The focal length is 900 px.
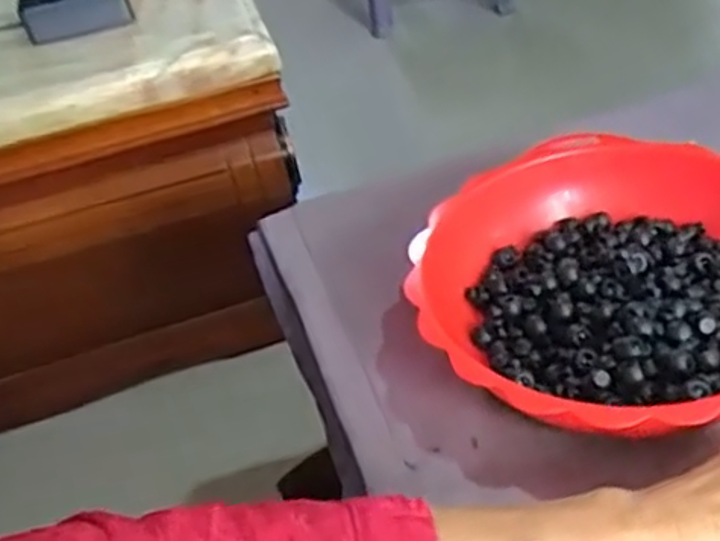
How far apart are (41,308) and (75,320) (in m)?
0.052

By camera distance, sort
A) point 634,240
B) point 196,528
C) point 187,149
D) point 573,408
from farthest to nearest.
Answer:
point 187,149 → point 634,240 → point 573,408 → point 196,528

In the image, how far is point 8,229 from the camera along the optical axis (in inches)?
47.08

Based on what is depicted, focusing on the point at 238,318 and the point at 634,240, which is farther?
the point at 238,318

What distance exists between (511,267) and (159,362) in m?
0.952

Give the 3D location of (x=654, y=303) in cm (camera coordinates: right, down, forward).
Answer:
(16.6, 1.9, 49.2)

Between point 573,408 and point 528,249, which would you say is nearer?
point 573,408

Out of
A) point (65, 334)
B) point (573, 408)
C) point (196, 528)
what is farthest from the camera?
point (65, 334)

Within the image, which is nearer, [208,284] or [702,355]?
[702,355]

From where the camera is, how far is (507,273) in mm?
572

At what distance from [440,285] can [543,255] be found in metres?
0.072

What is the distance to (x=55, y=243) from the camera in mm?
1231

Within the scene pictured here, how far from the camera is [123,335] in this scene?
54.46 inches

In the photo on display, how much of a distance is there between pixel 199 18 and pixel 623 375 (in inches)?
36.95

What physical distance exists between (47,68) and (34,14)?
0.118 metres

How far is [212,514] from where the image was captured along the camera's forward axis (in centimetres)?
36.3

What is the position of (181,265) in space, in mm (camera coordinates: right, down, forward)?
(-251, -7, 1321)

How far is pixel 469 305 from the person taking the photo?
22.22 inches

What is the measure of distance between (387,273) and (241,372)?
0.749 metres

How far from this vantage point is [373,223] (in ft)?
2.382

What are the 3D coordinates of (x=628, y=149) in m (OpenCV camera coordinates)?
(0.181, -0.082, 0.588)

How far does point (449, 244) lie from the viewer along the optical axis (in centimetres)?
56.4

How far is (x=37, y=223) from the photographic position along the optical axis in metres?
1.204
